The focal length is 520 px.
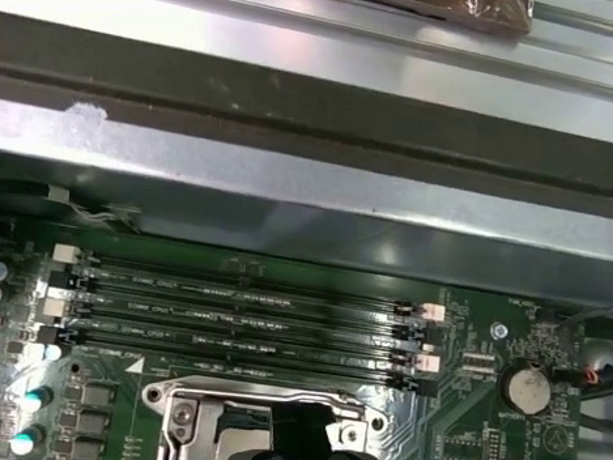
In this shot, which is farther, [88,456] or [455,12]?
[455,12]

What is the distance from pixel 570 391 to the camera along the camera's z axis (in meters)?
0.245

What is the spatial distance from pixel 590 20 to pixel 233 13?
0.679 feet

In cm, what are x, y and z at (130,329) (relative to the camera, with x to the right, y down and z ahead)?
(-7.1, 4.0, 20.4)

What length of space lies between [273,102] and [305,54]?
0.208 metres

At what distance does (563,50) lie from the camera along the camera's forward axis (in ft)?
0.995

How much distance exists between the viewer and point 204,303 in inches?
8.32

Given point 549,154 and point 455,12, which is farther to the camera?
point 455,12

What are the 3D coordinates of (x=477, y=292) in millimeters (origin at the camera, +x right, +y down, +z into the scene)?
(76, 28, 239)

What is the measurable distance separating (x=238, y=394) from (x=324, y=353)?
0.040 meters

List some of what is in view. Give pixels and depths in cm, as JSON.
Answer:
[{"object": "case wall", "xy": [307, 183], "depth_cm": 7.3}]

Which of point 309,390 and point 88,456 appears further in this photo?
point 309,390

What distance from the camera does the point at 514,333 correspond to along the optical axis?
0.243 metres

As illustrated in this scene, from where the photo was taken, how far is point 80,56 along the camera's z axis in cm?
6.7

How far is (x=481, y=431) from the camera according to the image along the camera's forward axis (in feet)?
0.764

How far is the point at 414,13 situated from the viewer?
0.924 feet

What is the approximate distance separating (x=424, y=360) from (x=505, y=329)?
46 millimetres

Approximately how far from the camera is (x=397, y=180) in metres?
0.076
